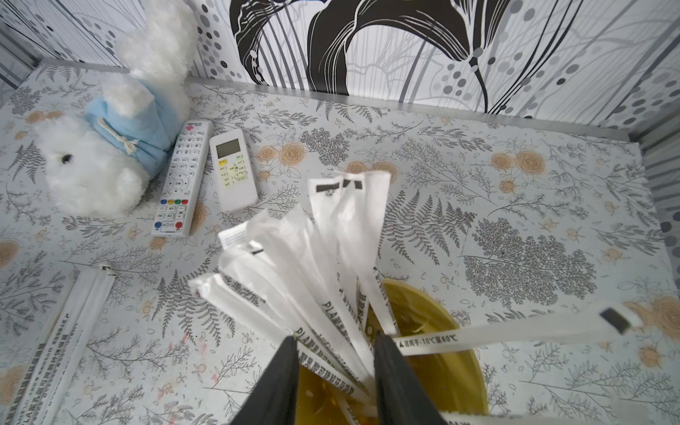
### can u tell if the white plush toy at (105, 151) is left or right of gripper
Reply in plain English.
Relative to the gripper, the white plush toy at (105, 151) is on the left.

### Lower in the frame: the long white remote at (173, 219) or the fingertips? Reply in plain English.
The fingertips are lower in the frame.

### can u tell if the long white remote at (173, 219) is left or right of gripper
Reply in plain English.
Relative to the gripper, the long white remote at (173, 219) is on the left.

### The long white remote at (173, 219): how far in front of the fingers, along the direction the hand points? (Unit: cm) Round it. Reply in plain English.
In the pointing direction, the distance still to close between the jaws and the long white remote at (173, 219) is 23 cm.

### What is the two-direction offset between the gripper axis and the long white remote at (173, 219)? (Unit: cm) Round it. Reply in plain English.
The in-plane displacement from the gripper axis to the long white remote at (173, 219) amounts to 23 cm left and 7 cm down.

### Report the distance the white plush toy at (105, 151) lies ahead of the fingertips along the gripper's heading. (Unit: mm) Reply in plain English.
Along the gripper's pointing direction, the white plush toy at (105, 151) lies ahead of the fingertips by 230 mm.

